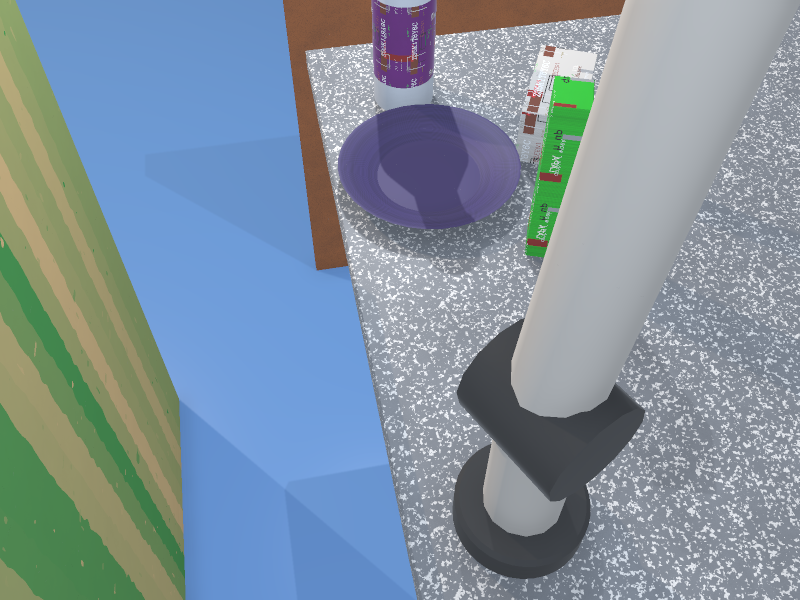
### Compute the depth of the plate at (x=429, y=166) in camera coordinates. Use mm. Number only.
961

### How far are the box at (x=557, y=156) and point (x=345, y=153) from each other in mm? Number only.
284

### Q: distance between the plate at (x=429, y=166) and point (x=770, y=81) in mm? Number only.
486

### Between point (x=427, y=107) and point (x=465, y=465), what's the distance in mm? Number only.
491

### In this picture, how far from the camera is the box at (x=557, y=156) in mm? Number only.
764

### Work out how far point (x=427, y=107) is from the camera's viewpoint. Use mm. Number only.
1000

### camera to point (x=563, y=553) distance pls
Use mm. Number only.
642

